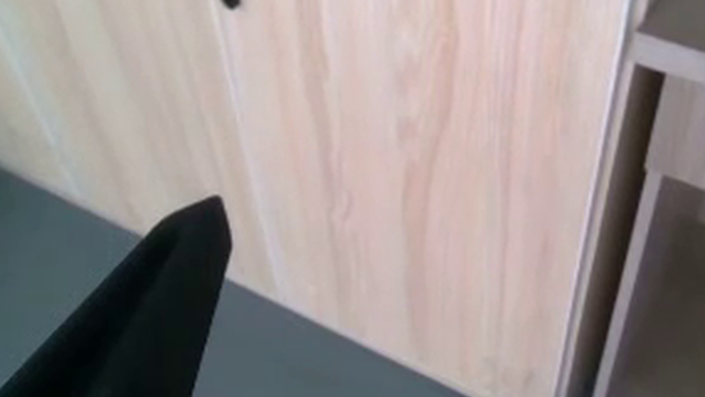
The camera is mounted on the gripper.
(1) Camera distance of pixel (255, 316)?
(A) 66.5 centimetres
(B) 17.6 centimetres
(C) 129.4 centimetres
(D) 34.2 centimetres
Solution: C
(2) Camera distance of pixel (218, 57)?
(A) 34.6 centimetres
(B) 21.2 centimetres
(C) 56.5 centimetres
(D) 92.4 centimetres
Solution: D
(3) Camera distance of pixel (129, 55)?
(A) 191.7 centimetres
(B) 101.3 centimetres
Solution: B
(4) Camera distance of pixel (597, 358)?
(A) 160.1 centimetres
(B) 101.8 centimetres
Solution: B
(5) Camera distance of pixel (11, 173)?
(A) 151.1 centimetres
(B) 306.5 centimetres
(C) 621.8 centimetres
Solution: A
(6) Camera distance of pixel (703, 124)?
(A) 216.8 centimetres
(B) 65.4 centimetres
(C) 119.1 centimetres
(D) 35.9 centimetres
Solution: B
